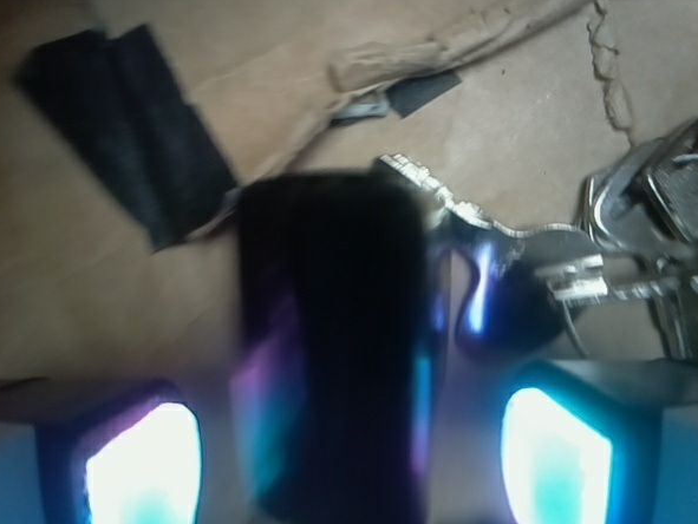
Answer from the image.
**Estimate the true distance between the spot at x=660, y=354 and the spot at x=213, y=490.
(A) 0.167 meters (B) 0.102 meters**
(B) 0.102 meters

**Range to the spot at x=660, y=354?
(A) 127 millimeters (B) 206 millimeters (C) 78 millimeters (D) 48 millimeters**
(C) 78 millimeters

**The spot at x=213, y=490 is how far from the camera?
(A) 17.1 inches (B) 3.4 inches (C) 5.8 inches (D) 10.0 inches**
(B) 3.4 inches

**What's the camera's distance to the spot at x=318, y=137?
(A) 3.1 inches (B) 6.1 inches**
(A) 3.1 inches

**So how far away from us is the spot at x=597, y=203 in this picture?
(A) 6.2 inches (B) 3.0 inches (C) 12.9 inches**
(B) 3.0 inches

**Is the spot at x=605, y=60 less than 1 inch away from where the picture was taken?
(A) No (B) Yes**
(A) No

